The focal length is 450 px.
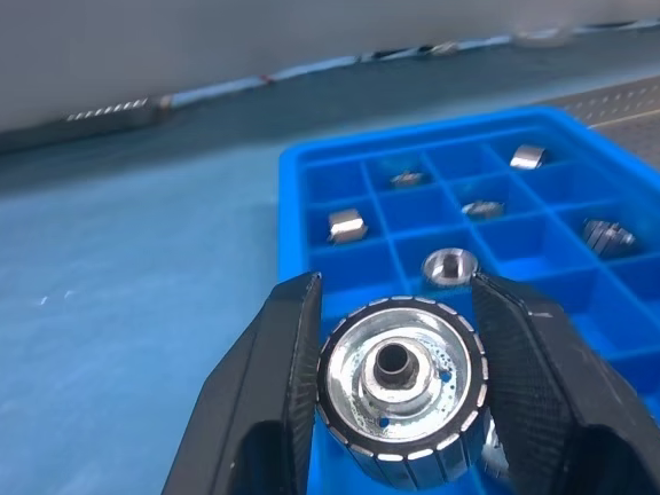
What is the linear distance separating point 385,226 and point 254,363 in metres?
0.230

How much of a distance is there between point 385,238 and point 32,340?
25.9 centimetres

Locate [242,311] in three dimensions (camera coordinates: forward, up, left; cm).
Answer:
(30.8, -4.3, 6.0)

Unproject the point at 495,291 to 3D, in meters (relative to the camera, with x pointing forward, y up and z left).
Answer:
(0.092, -0.009, -0.034)

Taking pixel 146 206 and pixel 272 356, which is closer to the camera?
pixel 272 356

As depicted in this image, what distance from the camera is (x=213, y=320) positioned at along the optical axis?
12.02 inches

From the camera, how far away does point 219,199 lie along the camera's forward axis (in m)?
0.438

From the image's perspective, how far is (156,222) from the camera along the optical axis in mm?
424

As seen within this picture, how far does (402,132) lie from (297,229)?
0.478ft

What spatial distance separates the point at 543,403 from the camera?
67 millimetres

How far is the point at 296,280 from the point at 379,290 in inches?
7.70

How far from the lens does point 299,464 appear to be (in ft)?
0.226

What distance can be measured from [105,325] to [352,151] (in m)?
0.227

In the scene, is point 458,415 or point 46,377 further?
point 46,377

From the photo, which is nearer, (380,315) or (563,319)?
(563,319)

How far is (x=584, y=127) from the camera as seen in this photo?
12.95 inches

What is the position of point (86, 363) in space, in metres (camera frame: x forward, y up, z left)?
(0.293, -0.075, 0.158)

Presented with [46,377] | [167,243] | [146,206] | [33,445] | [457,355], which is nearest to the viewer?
[457,355]

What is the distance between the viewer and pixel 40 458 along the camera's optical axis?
24.2cm

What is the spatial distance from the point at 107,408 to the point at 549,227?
0.948ft

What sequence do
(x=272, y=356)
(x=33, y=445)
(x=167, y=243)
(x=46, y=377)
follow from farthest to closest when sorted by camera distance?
1. (x=167, y=243)
2. (x=46, y=377)
3. (x=33, y=445)
4. (x=272, y=356)

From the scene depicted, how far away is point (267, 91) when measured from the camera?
689 mm

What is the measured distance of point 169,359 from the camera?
0.932 ft
